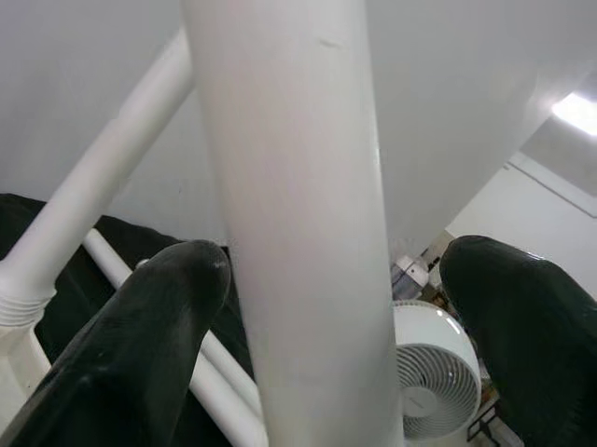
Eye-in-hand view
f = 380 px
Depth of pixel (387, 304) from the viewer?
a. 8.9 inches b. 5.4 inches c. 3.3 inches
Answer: c
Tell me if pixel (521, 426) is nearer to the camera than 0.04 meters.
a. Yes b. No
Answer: b
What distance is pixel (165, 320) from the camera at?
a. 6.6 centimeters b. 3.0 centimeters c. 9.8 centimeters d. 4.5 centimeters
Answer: a
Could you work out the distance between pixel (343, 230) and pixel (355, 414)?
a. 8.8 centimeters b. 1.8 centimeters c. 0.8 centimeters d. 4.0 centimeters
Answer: d
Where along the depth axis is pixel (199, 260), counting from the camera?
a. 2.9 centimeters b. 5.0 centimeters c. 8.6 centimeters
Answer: c
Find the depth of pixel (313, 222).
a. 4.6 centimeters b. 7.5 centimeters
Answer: b
